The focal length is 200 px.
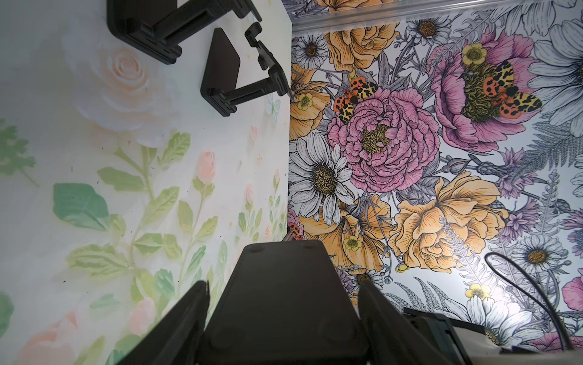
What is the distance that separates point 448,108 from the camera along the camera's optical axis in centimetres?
64.9

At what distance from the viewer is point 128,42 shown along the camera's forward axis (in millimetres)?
201

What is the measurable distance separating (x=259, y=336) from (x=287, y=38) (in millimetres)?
762

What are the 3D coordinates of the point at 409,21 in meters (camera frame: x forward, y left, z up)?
(0.654, -0.398, 0.466)

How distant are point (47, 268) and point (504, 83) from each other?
995mm

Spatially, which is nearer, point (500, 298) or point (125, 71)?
point (125, 71)

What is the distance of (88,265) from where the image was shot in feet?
0.602

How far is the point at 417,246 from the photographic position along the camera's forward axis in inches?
28.64

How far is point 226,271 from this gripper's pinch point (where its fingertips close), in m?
0.347

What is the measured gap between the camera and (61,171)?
0.163 meters

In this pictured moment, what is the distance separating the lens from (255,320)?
84 millimetres

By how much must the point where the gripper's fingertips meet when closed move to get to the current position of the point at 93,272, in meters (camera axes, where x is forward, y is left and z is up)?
(0.092, 0.176, -0.032)

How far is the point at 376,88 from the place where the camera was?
0.707 metres

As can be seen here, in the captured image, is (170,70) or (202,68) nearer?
(170,70)

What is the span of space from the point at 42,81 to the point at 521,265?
42.77 inches

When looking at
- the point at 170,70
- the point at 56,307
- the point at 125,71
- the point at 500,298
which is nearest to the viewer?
the point at 56,307

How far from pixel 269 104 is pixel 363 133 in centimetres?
37.2

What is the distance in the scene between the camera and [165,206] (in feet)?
0.845

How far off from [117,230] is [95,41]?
0.163m

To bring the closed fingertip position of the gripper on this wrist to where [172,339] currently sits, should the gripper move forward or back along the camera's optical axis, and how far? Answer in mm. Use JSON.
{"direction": "back", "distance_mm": 28}

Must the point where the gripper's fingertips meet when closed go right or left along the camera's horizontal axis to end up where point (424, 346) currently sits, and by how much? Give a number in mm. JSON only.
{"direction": "right", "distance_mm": 45}

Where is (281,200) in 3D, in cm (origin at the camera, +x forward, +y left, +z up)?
(70.1, 1.4, -7.6)

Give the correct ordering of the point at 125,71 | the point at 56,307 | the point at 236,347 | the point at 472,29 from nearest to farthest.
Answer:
the point at 236,347
the point at 56,307
the point at 125,71
the point at 472,29

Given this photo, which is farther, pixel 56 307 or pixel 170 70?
pixel 170 70

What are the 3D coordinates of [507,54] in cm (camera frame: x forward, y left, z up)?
(59.2, -64.5, 32.9)

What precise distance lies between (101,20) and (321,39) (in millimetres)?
716

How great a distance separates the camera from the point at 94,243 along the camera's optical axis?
0.614 feet
